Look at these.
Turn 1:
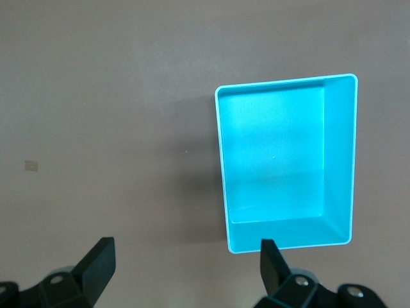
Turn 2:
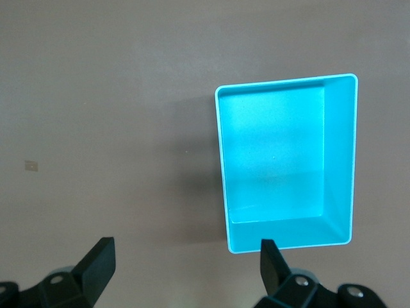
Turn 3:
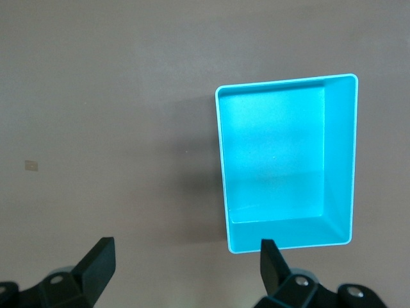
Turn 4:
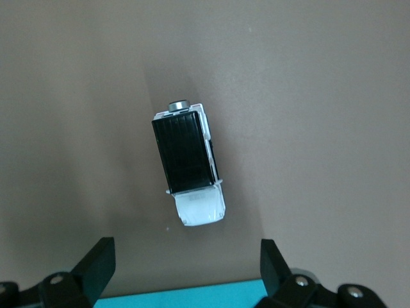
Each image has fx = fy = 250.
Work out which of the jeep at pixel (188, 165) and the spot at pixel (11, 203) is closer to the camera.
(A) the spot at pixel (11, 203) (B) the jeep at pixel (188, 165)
B

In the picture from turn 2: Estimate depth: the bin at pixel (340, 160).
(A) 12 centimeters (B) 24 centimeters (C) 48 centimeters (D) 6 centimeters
C

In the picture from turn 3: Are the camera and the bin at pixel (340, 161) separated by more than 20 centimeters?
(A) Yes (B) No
A

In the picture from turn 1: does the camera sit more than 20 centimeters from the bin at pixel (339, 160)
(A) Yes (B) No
A

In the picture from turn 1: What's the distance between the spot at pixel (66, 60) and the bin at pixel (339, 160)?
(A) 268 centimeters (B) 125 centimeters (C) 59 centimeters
C

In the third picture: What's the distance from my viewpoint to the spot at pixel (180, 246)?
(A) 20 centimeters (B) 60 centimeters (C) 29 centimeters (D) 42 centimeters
B

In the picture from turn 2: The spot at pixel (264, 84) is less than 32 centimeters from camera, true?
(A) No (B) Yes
A

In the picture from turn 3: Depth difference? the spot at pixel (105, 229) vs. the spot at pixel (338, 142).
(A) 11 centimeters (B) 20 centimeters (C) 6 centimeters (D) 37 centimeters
A

